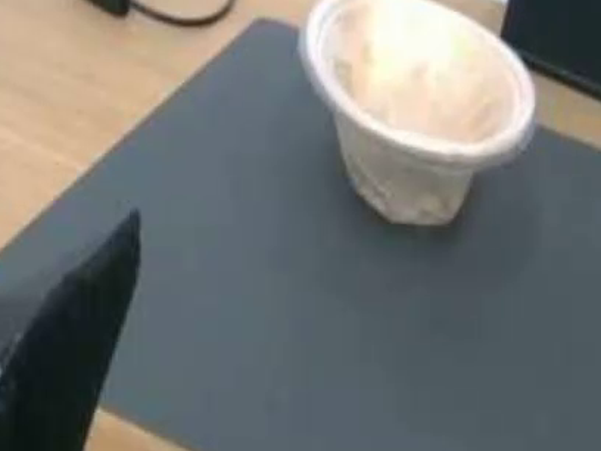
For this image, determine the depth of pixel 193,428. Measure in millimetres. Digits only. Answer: 323
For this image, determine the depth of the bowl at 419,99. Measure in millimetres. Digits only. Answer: 512
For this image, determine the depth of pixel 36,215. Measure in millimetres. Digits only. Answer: 400
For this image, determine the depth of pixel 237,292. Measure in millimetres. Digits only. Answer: 388
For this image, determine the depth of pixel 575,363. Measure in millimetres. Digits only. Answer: 387
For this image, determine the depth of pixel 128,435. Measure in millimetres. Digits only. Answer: 321
